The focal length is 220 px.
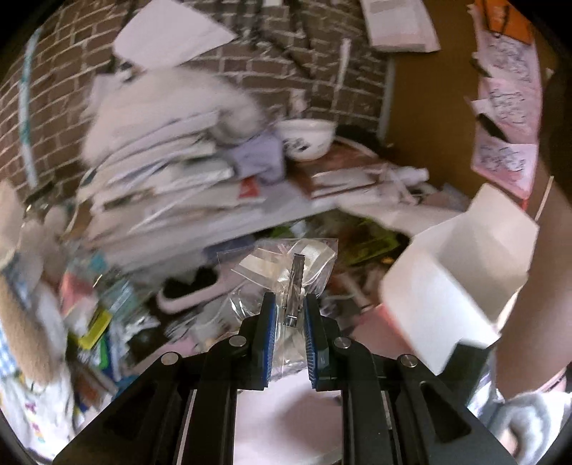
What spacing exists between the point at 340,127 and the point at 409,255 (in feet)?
1.226

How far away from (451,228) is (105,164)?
0.544 metres

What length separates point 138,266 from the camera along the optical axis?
0.871 ft

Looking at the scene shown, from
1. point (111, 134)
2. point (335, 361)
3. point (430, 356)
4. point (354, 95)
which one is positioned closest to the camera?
point (335, 361)

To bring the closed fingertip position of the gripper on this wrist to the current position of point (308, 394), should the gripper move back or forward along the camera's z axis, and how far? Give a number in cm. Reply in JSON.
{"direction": "forward", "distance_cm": 7.0}

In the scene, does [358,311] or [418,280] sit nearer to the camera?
[418,280]

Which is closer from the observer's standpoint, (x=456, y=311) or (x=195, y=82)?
(x=456, y=311)

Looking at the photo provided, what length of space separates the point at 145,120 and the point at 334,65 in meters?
0.566

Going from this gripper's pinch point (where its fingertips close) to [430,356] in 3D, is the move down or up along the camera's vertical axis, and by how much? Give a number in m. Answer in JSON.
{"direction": "down", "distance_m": 0.065}

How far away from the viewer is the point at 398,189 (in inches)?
14.93

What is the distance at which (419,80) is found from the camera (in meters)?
0.446

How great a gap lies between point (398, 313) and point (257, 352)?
0.175 meters

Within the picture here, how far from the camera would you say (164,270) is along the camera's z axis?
10.38 inches

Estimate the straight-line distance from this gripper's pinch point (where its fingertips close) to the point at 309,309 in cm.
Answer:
2.8

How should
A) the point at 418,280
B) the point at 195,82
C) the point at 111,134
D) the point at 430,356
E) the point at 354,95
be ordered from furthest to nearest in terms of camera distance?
the point at 354,95 > the point at 195,82 > the point at 111,134 > the point at 418,280 > the point at 430,356

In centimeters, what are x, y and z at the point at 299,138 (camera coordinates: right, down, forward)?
(2.2, -17.0, 32.7)

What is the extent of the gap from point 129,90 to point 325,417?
1.906ft

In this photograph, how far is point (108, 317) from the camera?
220 millimetres

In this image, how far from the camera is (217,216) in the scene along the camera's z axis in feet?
0.979

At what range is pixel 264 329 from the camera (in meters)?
0.086

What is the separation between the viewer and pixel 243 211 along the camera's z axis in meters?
0.307

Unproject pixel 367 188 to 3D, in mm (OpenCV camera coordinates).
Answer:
(150, -102, 377)

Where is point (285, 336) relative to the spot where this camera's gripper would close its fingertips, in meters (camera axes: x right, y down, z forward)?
(0.000, 0.026, 0.005)

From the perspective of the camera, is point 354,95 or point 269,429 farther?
point 354,95

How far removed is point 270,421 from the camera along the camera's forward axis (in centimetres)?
17.3

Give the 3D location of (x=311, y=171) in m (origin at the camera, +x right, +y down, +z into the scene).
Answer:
(0.041, -0.116, 0.336)

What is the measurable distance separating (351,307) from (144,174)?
35.2cm
